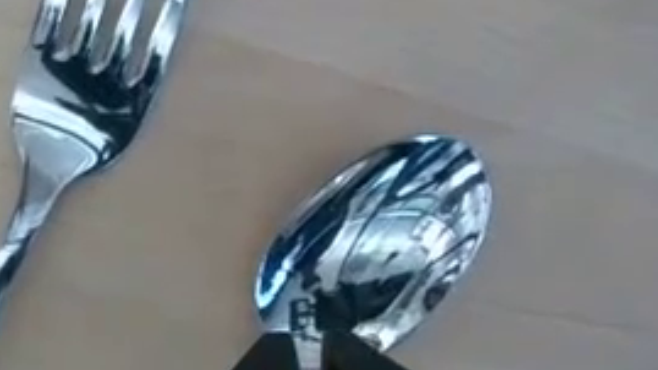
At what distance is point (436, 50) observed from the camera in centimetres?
16.8

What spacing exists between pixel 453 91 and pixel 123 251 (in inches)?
2.98

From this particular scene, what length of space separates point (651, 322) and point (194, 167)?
10.4cm

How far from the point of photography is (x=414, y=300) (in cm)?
15.4

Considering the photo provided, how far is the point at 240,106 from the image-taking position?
0.530ft

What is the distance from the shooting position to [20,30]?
0.503ft

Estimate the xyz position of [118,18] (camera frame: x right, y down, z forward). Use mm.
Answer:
(-42, -33, 156)

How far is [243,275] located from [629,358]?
8.6 cm

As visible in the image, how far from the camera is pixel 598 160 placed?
0.175m

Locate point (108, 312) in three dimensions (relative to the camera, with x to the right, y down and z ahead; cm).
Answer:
(-4.5, 2.6, 15.7)

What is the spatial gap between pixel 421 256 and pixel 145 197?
5.6 centimetres

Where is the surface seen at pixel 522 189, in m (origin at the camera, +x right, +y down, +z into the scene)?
(0.040, 0.001, 0.172)

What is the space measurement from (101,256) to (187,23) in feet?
0.165

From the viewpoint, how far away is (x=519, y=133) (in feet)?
0.563

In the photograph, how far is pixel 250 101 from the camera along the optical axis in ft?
0.531

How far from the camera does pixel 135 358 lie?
0.158 m

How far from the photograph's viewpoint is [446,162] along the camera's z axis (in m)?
0.154

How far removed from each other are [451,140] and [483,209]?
0.015 meters
